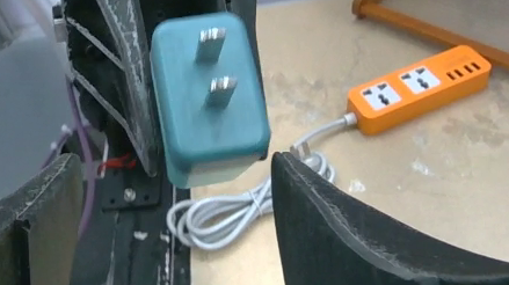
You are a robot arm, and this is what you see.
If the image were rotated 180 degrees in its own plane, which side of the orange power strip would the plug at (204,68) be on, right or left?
Right
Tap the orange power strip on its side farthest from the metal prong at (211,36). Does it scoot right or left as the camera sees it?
Left
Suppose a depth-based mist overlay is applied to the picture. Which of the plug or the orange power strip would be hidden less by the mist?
The plug
